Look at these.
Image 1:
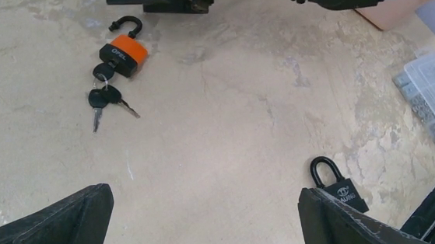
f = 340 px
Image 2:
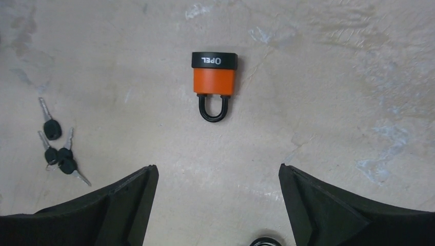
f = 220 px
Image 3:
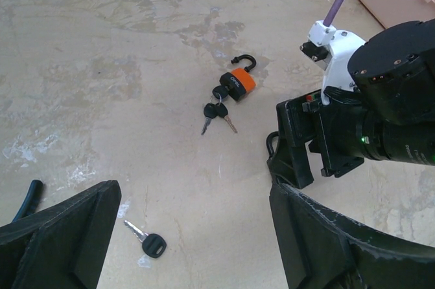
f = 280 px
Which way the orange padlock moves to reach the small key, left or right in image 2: left.
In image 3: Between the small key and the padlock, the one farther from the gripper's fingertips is the padlock.
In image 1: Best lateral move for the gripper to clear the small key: right.
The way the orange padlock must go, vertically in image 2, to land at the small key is down.
